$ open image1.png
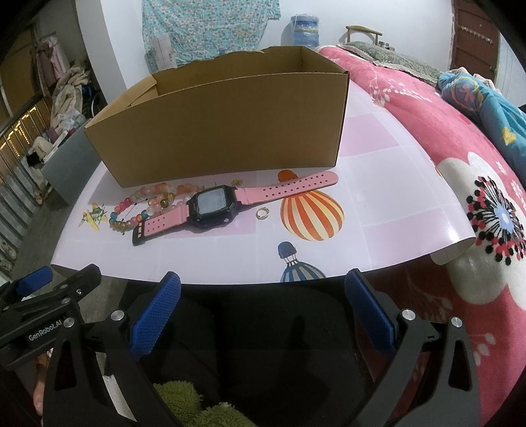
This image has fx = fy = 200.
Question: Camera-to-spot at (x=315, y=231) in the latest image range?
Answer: 17.3 cm

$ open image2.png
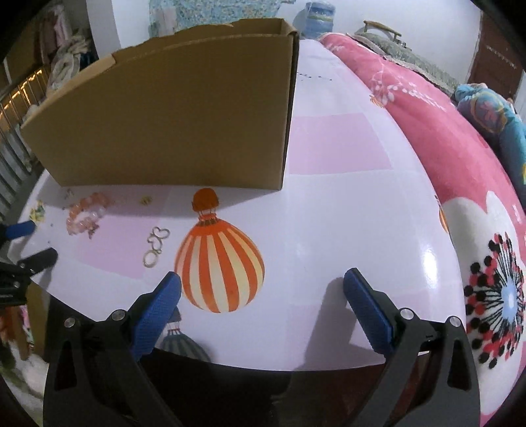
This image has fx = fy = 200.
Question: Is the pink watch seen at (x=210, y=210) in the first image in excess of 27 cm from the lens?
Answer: no

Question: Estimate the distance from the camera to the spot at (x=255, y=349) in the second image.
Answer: 9.7 cm

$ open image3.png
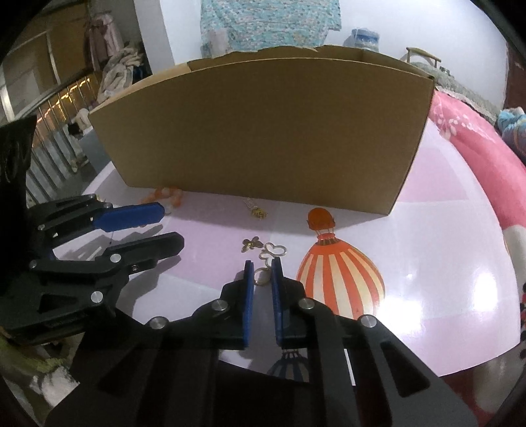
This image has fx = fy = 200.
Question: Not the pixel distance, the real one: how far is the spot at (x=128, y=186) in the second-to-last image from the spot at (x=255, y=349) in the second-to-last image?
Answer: 17.3 cm

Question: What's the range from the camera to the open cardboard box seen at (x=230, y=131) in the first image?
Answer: 18.0 cm

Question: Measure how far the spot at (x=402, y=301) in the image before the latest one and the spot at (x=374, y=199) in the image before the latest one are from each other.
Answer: 8.0 cm

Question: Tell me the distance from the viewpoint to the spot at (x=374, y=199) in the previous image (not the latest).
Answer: 13.9 cm

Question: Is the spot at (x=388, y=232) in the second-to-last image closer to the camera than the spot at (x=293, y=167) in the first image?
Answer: yes

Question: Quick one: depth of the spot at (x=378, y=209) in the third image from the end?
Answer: 17.5 cm

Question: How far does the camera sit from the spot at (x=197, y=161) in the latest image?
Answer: 15.4 cm

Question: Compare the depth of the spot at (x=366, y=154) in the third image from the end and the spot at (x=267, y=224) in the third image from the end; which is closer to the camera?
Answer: the spot at (x=267, y=224) in the third image from the end

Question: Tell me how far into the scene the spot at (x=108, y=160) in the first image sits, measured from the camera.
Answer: 20.0 cm

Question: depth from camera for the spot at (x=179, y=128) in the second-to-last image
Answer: 10.6 cm

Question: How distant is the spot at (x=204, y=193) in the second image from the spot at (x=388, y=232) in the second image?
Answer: 14.3 cm

